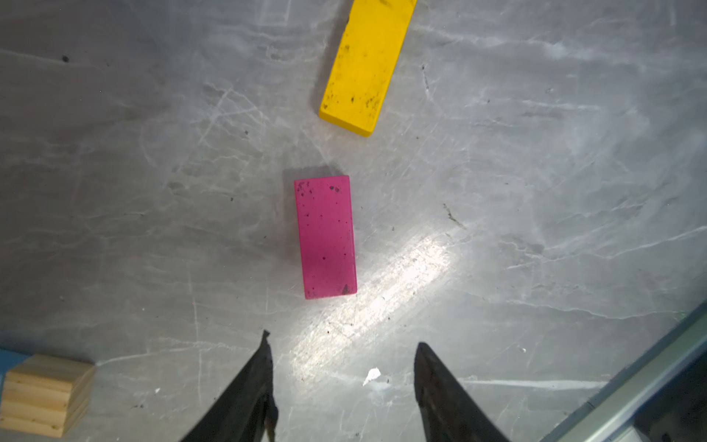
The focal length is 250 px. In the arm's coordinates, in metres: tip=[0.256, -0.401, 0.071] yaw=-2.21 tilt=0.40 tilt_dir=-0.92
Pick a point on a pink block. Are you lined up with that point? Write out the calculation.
Pink block: pixel (322, 197)
Going straight down, the gripper lands at: (336, 297)
Offset right in the picture: about -0.007 m
Offset up in the picture: about 0.057 m
Picture right, in the arm's axes = (cos(yaw), sin(yaw)) = (cos(-2.21), sin(-2.21)) = (-0.597, -0.803)
Picture up, in the arm's axes = (-sin(yaw), cos(yaw)) = (0.803, -0.597)
Move = offset right * picture right + offset up * picture up = -0.007 * (-0.597, -0.803) + 0.057 * (0.803, -0.597) = (0.050, -0.028) m
New position = tip + move = (0.256, -0.401) + (0.050, -0.028) = (0.306, -0.429) m
Distance to move = sqrt(0.050^2 + (-0.028)^2) = 0.057 m
Lined up (within 0.02 m)? 0.057 >= 0.02, so no
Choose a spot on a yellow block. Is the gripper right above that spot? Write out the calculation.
Yellow block: pixel (379, 19)
Going straight down, the gripper lands at: (336, 297)
Offset right in the picture: about 0.022 m
Offset up in the picture: about 0.140 m
Picture right, in the arm's axes = (cos(yaw), sin(yaw)) = (cos(-2.21), sin(-2.21)) = (-0.597, -0.803)
Picture up, in the arm's axes = (-sin(yaw), cos(yaw)) = (0.803, -0.597)
Move = offset right * picture right + offset up * picture up = 0.022 * (-0.597, -0.803) + 0.140 * (0.803, -0.597) = (0.099, -0.101) m
New position = tip + move = (0.256, -0.401) + (0.099, -0.101) = (0.355, -0.502) m
Distance to move = sqrt(0.099^2 + (-0.101)^2) = 0.141 m
Lined up (within 0.02 m)? 0.141 >= 0.02, so no
